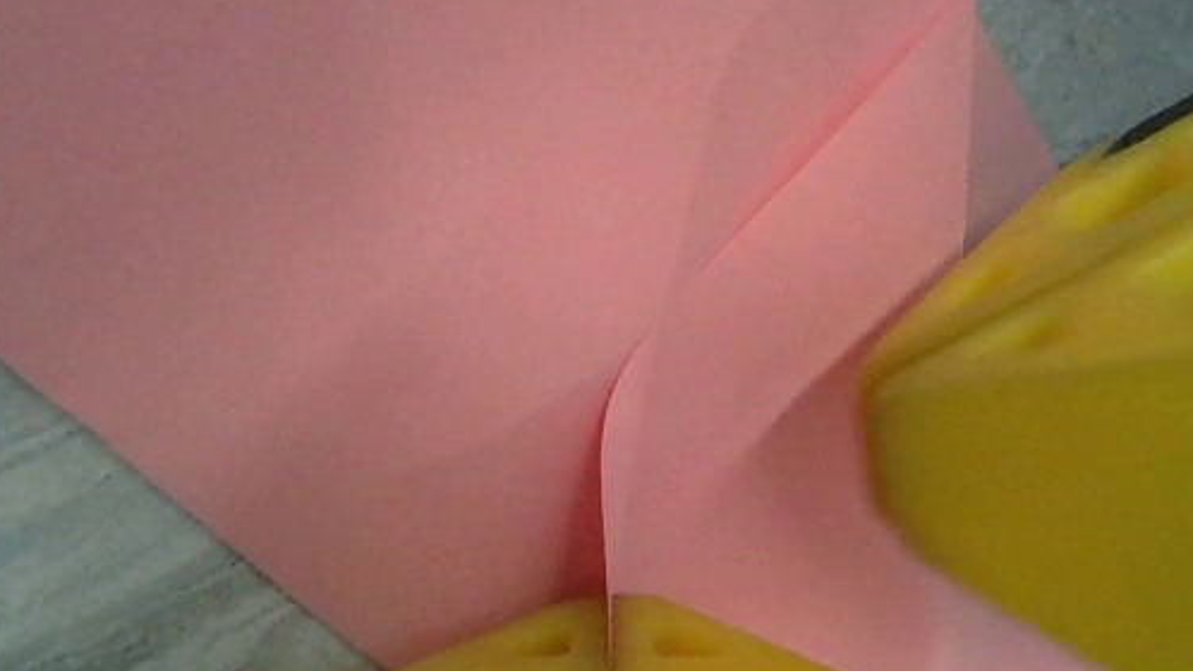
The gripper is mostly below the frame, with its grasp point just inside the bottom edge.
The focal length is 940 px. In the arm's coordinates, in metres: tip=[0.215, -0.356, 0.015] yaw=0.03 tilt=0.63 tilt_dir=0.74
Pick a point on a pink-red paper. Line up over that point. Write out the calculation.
Pink-red paper: at (439, 128)
Where the gripper would land: (596, 646)
Error right in the image: about -0.016 m
Error up in the image: about 0.051 m
Image right, in the arm's axes = (cos(yaw), sin(yaw)) = (cos(0.03), sin(0.03)) = (1.000, 0.030)
Image up, in the arm's axes = (-sin(yaw), cos(yaw)) = (-0.030, 1.000)
Move = error right * image right + error up * image up = -0.016 * (1.000, 0.030) + 0.051 * (-0.030, 1.000) = (-0.018, 0.051) m
Target = tip + move = (0.215, -0.356) + (-0.018, 0.051) = (0.197, -0.305) m
Length of the move = sqrt((-0.018)^2 + 0.051^2) = 0.054 m
Already lined up (within 0.02 m)? 0.054 >= 0.02, so no
